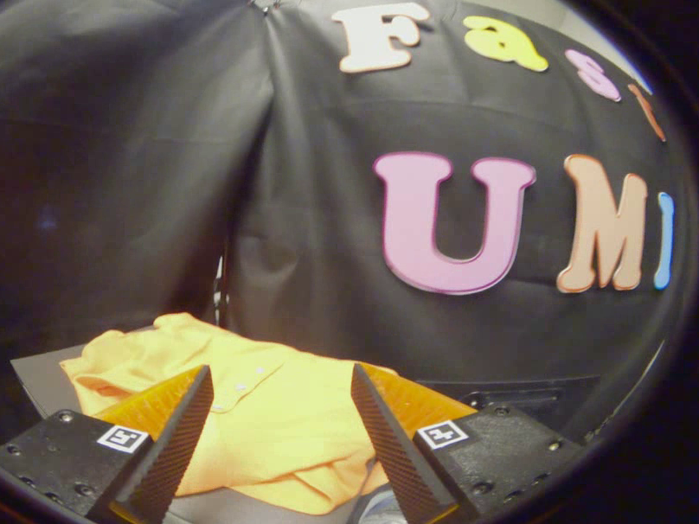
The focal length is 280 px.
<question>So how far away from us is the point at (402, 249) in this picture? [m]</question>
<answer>It's about 0.56 meters away.</answer>
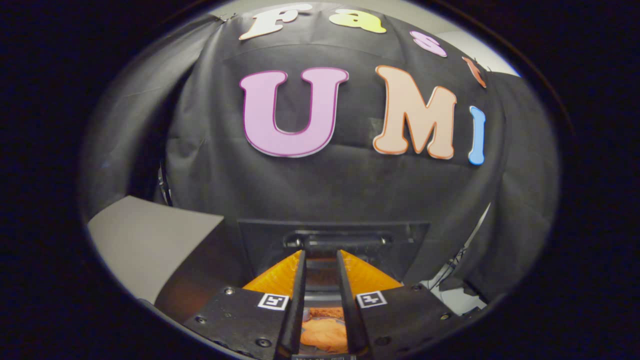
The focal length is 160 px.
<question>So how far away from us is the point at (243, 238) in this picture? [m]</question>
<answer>It's about 0.24 meters away.</answer>
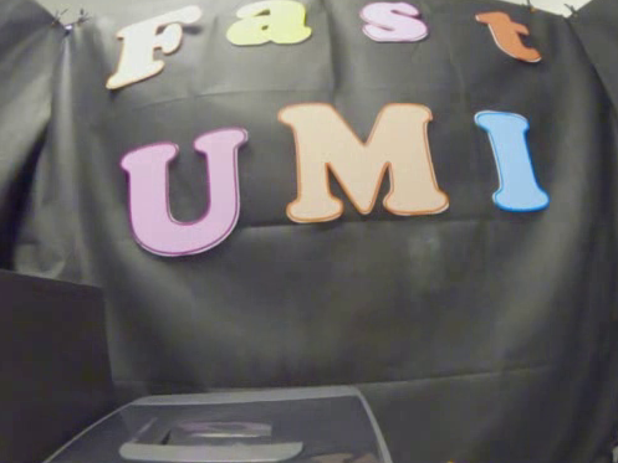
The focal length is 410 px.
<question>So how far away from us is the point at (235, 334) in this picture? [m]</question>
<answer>It's about 0.68 meters away.</answer>
